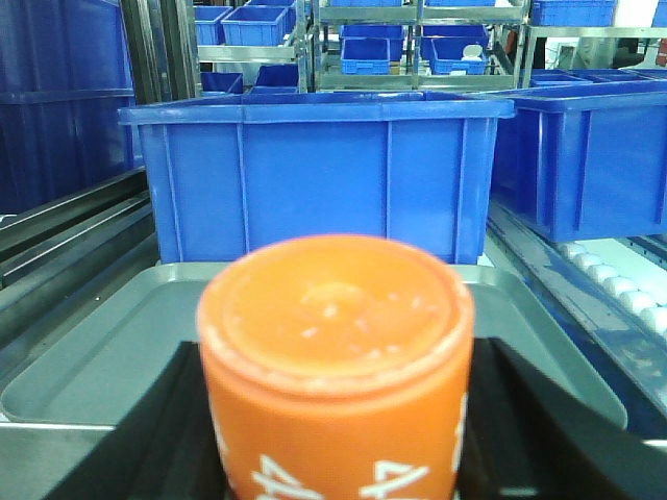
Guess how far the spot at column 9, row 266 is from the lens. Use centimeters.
52.5 centimetres
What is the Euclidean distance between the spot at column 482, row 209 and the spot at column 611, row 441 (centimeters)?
44.0 centimetres
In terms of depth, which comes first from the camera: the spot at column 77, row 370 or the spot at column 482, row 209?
the spot at column 77, row 370
